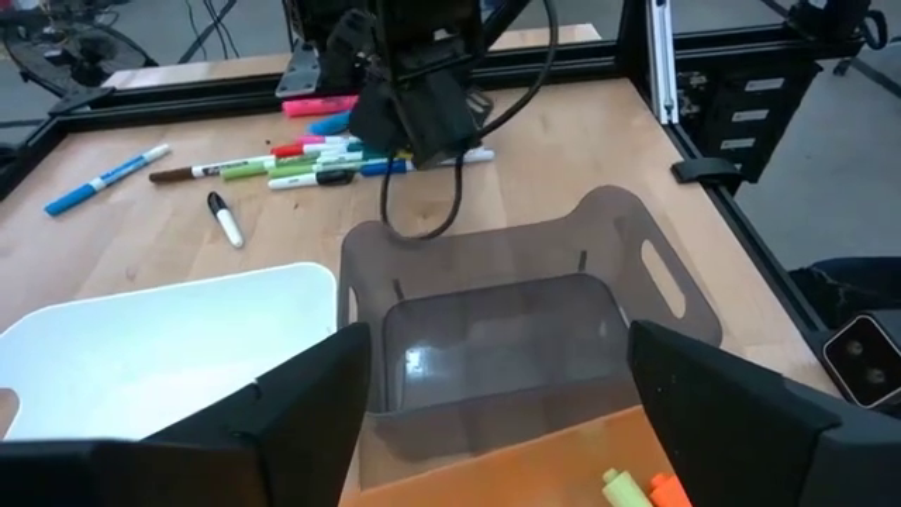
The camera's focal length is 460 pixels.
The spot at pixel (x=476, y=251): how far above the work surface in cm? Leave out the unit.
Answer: 3.9
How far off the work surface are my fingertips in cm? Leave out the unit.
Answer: 18.9
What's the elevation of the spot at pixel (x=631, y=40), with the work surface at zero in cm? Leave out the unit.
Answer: 4.3
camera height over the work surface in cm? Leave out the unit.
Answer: 28.4
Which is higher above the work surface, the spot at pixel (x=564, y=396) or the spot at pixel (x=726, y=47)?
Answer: spot at pixel (x=564, y=396)
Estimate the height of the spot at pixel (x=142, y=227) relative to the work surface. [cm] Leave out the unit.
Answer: 0.0
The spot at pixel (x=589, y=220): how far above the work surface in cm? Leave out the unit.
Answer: 5.6
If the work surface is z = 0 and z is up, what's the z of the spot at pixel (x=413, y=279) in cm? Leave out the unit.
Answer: 2.2
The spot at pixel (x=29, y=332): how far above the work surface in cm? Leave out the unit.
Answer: 7.6
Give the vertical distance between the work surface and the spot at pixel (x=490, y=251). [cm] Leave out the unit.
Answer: 3.7
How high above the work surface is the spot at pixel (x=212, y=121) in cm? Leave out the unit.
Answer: 0.0
